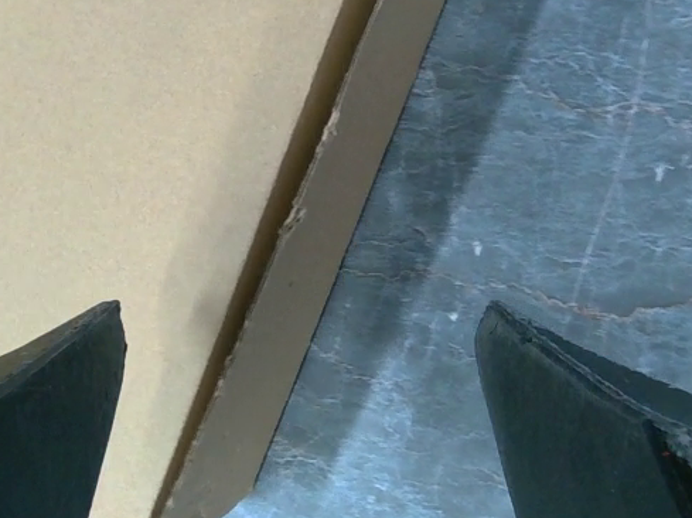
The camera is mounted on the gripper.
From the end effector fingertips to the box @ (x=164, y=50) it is 87 mm.
